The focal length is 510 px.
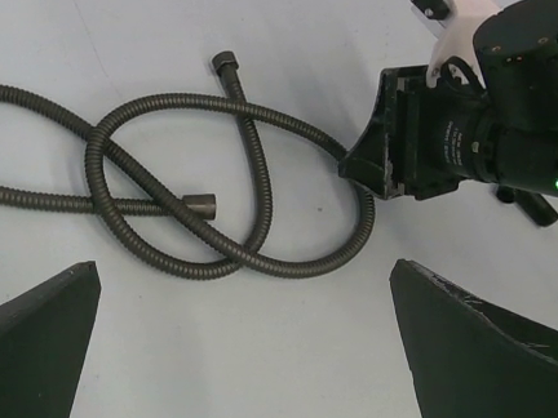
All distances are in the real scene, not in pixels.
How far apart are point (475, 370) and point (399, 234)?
376 millimetres

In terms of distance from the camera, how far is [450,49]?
13.79 inches

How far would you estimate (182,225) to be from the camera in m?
0.387

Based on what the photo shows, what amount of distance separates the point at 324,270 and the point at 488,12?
0.223m

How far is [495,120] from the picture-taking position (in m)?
0.332

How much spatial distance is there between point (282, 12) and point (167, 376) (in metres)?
0.383

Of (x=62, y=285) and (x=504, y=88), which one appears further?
(x=504, y=88)

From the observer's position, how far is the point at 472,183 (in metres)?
0.525

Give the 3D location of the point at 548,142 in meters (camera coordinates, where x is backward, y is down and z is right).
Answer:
(-0.304, -0.039, 0.158)

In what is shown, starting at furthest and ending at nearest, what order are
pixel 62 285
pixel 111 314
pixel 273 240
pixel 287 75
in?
pixel 287 75 > pixel 273 240 > pixel 111 314 > pixel 62 285

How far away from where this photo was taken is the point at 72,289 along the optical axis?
0.421 feet

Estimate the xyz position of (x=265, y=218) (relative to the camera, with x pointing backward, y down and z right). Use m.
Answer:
(-0.416, 0.008, -0.012)

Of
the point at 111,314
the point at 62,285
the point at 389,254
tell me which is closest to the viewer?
the point at 62,285

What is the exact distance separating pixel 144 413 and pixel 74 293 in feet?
0.799

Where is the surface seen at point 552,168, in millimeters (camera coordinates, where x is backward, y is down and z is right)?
(-306, -24, 161)

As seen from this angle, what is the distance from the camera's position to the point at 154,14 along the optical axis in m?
0.476

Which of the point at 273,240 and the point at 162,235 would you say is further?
the point at 273,240

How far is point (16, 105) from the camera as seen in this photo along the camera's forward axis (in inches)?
15.43

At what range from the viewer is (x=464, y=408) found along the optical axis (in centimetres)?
10.6

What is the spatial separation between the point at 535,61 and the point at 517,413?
230 millimetres

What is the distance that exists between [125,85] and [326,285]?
0.801 feet

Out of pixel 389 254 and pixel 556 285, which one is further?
pixel 556 285

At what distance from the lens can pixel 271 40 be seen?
51.2 cm
